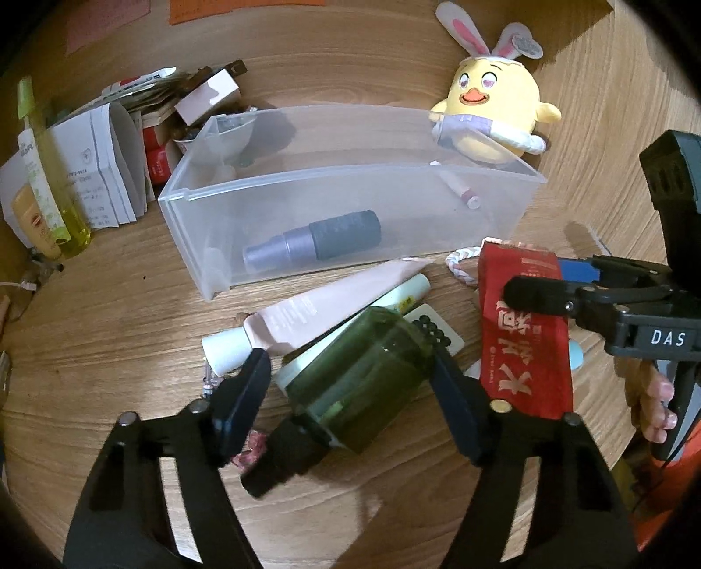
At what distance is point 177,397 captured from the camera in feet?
0.373

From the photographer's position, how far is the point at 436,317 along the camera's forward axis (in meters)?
0.141

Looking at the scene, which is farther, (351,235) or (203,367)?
(351,235)

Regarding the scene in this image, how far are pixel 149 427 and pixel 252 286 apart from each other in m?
0.118

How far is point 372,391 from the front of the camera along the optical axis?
0.095m

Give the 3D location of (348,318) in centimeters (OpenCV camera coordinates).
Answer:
(-0.1, 1.9, 14.4)

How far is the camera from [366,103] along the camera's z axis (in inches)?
13.60

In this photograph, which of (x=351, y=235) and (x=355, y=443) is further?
(x=351, y=235)

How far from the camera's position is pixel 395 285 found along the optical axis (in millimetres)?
158

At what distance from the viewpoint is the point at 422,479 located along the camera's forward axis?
98 mm

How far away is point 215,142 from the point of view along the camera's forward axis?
191 mm

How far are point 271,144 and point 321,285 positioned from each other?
165 millimetres

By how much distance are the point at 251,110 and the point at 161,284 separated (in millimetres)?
233

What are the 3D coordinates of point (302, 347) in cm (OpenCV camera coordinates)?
(-2.5, 3.4, 13.6)

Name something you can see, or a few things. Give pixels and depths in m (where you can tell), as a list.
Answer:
- packet (522, 333): 0.115 m
- plush chick (495, 114): 0.258 m
- clear bin (351, 206)
- wooden desk (110, 315)
- bottle (364, 377): 0.097 m
- small tube (460, 191): 0.152 m

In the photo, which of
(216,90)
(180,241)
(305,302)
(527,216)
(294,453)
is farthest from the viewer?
(527,216)

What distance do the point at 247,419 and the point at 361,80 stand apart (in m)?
0.420

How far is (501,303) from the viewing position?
12.7cm
